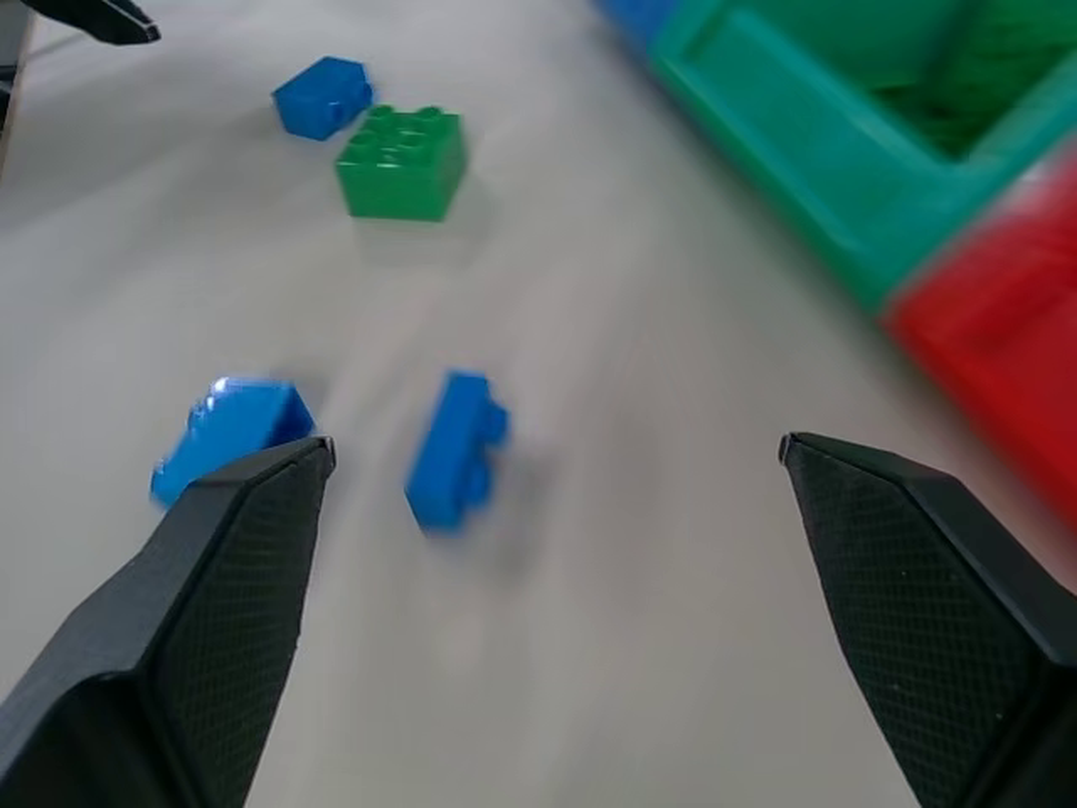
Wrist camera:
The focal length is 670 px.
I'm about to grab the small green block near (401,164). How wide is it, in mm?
42 mm
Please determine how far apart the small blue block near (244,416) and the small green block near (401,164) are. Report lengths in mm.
97 mm
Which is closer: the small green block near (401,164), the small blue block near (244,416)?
the small blue block
